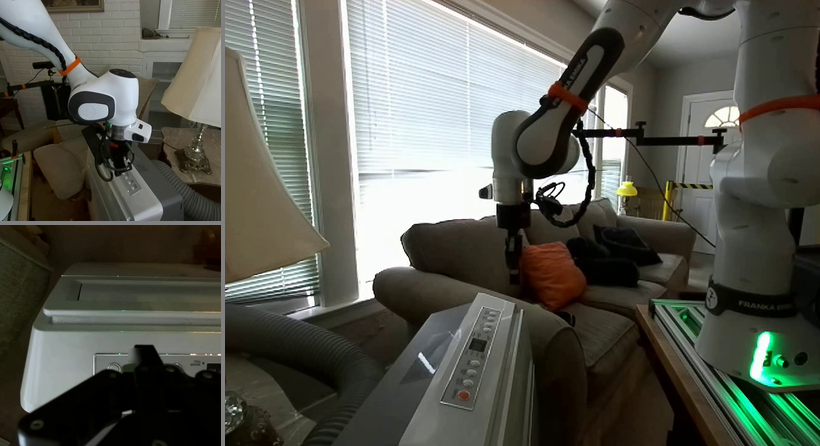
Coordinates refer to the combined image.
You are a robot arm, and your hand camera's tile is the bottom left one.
In this photo, of the surface at 83,357 and the surface at 168,296, the more distant one is the surface at 168,296.
In this photo, of the surface at 156,239 and the surface at 88,374, the more distant one is the surface at 156,239.
In this photo, of the surface at 166,322 and the surface at 55,252, the more distant one is the surface at 55,252.
Relative to the camera, the surface at 71,310 sits at a depth of 26.1 cm.
From the surface at 83,357 to the surface at 88,374 it is 2.0 cm.
The surface at 71,310 lies at a distance from the surface at 55,252 of about 77.5 cm.
The distance separating the surface at 156,239 and the surface at 166,322 is roughly 77.9 cm.
